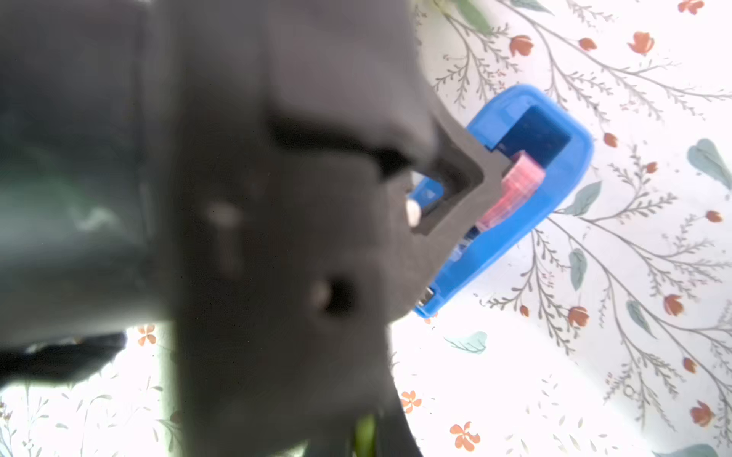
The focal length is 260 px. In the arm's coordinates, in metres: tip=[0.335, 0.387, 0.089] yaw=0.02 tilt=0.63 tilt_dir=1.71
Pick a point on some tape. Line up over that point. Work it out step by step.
Tape: pixel (522, 184)
Where the gripper would land: (373, 328)
Offset right in the image ~ 0.065 m
Offset up in the image ~ 0.068 m
Image right, in the arm's axes = (cos(yaw), sin(yaw)) = (cos(0.02), sin(0.02)) = (1.000, 0.020)
Image up, in the arm's axes = (-sin(yaw), cos(yaw)) = (-0.020, 1.000)
Move = offset right * image right + offset up * image up = 0.065 * (1.000, 0.020) + 0.068 * (-0.020, 1.000) = (0.064, 0.069) m
Target = tip + move = (0.335, 0.387) + (0.064, 0.069) = (0.399, 0.456) m
Distance to move = sqrt(0.064**2 + 0.069**2) = 0.094 m
Already lined up (within 0.02 m)? 0.094 >= 0.02, so no
